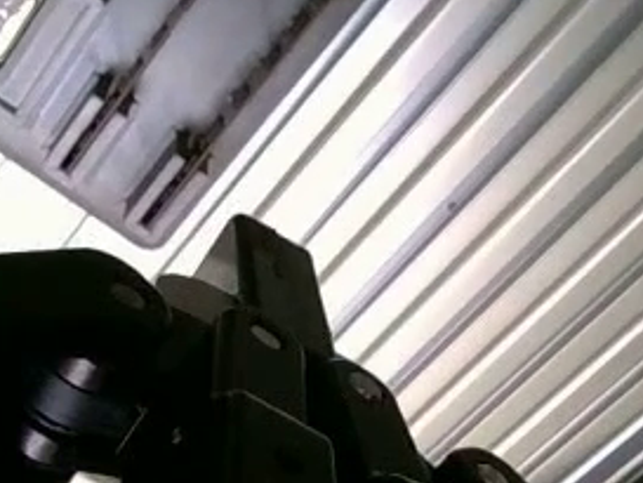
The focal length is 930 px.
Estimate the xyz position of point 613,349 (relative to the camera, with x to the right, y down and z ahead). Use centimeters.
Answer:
(12.5, 4.8, 41.8)

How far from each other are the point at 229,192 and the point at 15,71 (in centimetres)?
9.4

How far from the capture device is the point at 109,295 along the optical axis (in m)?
0.107

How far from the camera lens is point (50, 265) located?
0.351 ft

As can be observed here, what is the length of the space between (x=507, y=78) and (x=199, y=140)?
11.8cm

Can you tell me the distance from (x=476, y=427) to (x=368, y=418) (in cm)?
32.7

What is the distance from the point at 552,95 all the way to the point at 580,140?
0.86 inches

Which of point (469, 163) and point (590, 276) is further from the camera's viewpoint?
point (590, 276)

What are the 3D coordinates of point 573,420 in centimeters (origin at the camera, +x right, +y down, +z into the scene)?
(11.3, 8.2, 43.3)

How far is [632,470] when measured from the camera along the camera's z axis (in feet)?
1.464

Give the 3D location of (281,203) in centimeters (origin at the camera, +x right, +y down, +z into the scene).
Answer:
(-1.7, -1.5, 37.7)

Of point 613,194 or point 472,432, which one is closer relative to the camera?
point 613,194

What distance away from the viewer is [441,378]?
0.417m

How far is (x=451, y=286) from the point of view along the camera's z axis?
39.8cm

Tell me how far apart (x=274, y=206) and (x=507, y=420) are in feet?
0.490

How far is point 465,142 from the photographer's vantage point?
372mm

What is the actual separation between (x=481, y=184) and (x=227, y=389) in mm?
293

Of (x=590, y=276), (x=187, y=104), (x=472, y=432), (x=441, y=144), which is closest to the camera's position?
(x=187, y=104)

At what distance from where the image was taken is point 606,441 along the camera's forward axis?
438 mm

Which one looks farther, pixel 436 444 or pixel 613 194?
pixel 436 444

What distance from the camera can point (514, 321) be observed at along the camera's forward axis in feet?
1.342

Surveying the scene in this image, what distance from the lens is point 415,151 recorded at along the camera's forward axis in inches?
14.65

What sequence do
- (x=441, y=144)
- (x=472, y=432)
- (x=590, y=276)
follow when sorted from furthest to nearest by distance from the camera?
(x=472, y=432) → (x=590, y=276) → (x=441, y=144)
